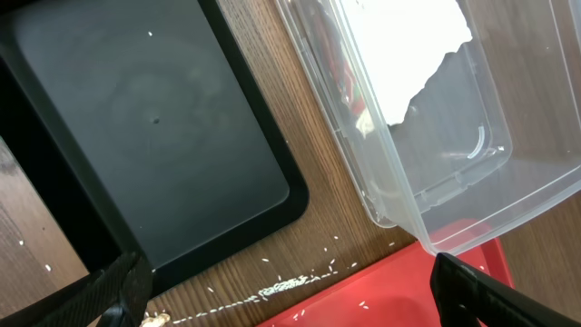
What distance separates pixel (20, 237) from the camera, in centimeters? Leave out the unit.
25.6
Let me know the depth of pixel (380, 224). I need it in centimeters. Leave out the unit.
32.0
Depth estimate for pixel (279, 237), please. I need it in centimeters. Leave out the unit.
30.0
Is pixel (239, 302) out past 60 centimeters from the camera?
No.
